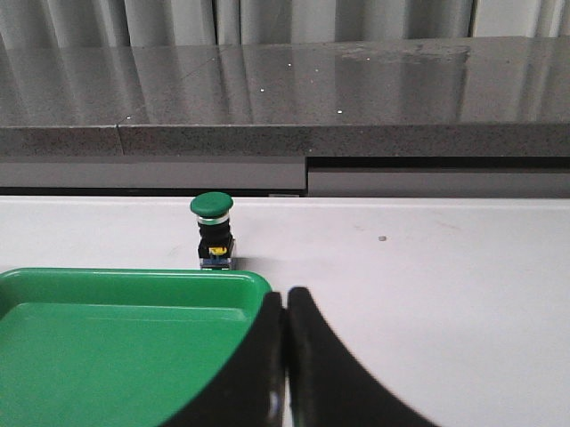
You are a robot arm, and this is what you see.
Tell me which way, left or right, the TCP should go for the green cap. Answer: left
would 10cm of forward travel leave the gripper short of the green cap
(Y/N) Answer: Y
